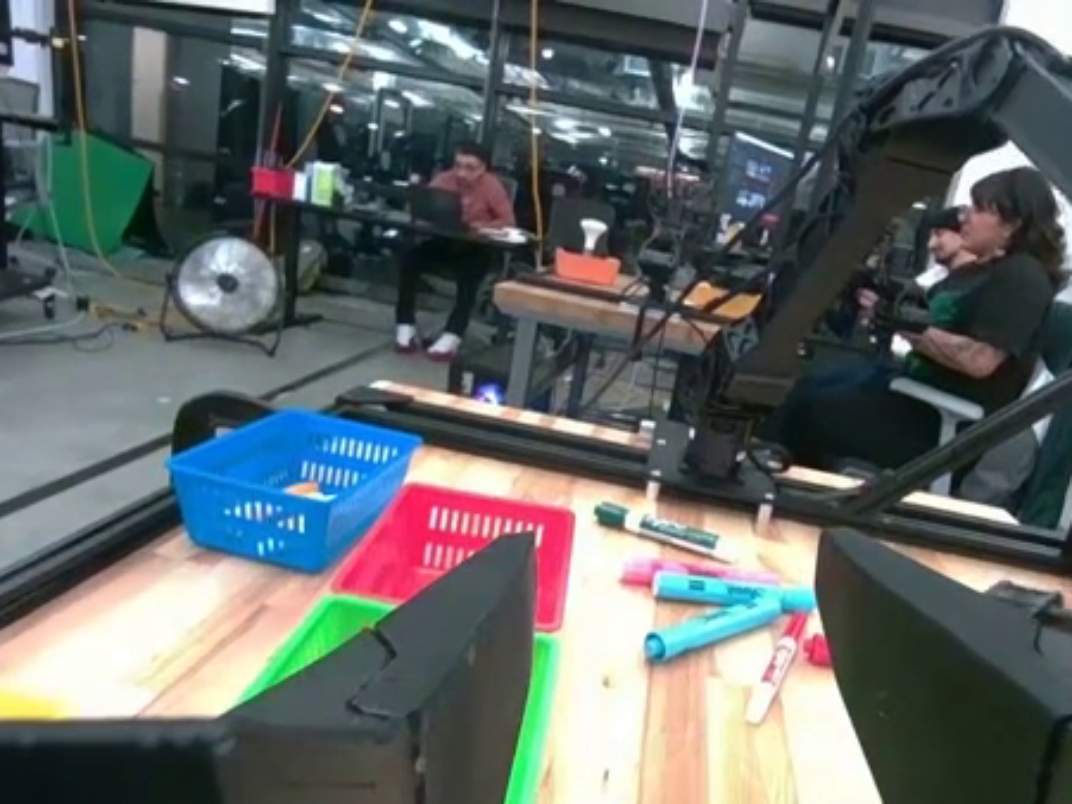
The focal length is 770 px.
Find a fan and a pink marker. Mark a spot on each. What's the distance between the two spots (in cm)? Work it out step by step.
Fan: pixel (224, 277), depth ≈ 364.9 cm
Pink marker: pixel (642, 569), depth ≈ 56.0 cm
Gap in the image plane ≈ 205.9 cm
Depth gap = 364.9 − 56.0 = 308.9 cm
Straight-line distance = √(gap in the image plane² + depth gap²) = √(205.9² + 308.9²) = 371.2 cm
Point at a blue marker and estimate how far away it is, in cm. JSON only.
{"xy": [728, 622], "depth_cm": 49.6}
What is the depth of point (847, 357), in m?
2.179
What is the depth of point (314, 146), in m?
4.104
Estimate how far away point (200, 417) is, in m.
0.638
